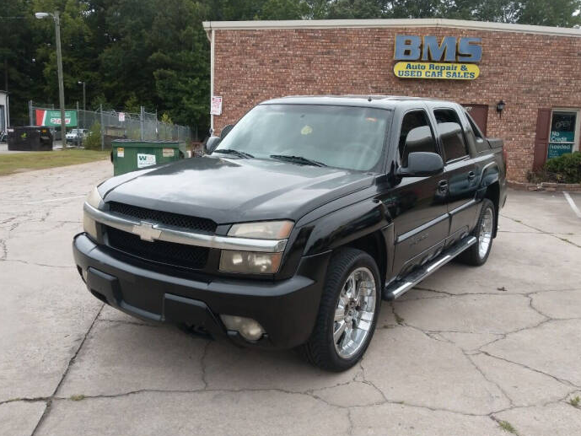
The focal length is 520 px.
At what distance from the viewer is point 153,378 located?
3234mm

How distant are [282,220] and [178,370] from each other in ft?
4.19

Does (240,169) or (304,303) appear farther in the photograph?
(240,169)

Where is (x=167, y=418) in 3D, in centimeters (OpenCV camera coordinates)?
(-66, 107, 280)

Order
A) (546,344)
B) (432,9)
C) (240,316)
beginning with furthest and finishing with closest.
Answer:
1. (432,9)
2. (546,344)
3. (240,316)

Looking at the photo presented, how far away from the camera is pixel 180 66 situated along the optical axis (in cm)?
5476

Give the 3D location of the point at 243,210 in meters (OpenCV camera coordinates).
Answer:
(-0.26, -0.04, 2.89)

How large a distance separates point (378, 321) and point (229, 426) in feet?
6.07

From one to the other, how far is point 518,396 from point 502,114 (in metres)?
13.8

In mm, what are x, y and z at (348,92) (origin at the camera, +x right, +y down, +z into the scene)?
(1676, -3626, 15071)

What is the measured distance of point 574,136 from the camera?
51.7ft

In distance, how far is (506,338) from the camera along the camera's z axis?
158 inches

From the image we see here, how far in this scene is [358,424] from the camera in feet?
9.20

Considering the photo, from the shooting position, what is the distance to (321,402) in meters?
3.01

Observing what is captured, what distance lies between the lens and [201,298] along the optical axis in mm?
2810

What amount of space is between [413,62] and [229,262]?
13521 mm

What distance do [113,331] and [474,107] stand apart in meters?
14.0

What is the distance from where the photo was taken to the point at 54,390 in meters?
3.05

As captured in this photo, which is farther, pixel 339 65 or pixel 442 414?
pixel 339 65

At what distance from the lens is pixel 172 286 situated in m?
2.89

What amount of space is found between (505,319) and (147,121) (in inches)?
1104

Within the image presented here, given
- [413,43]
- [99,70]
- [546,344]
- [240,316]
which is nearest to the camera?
[240,316]

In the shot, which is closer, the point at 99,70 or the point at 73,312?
the point at 73,312
